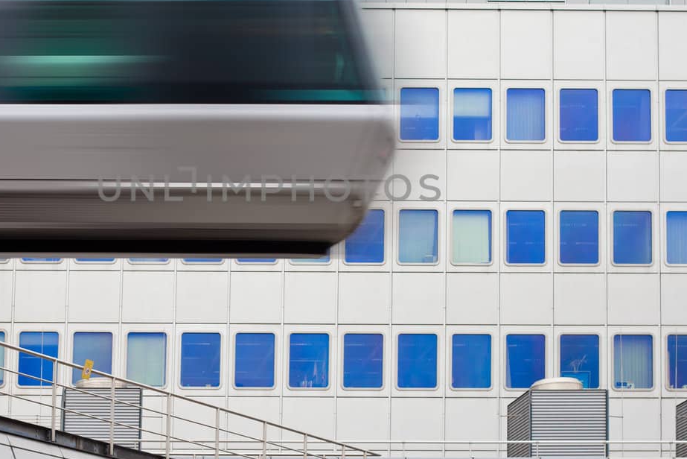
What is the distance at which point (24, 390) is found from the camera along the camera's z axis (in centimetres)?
3645

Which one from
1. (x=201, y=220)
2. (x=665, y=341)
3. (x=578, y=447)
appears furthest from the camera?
(x=665, y=341)

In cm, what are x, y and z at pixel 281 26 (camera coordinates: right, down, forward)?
(-45, -149, 1141)

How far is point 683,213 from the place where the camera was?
121 feet

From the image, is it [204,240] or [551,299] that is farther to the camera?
[551,299]

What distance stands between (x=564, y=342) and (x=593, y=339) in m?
0.69

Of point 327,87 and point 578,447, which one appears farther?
point 578,447

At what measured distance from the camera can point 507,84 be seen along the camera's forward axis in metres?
36.9

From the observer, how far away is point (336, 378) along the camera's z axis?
119ft

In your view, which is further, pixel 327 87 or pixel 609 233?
pixel 609 233

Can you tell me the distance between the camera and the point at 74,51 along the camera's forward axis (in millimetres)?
11429

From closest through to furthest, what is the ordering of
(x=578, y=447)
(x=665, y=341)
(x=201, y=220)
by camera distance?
(x=201, y=220) < (x=578, y=447) < (x=665, y=341)

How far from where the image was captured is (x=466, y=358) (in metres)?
36.2

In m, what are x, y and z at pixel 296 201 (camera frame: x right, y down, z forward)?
(-0.33, -0.19, 10.86)

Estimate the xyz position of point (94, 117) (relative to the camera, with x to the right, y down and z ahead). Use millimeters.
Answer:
(-1780, -802, 11063)

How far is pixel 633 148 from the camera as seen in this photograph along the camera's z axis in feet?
121

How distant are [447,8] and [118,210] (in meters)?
26.8

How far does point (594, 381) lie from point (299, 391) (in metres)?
6.82

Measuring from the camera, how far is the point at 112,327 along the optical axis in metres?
36.7

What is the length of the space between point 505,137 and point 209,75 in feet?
85.3

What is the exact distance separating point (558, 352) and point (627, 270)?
2.52m

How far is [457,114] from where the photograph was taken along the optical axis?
3693 centimetres

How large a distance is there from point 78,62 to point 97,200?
3.69 ft
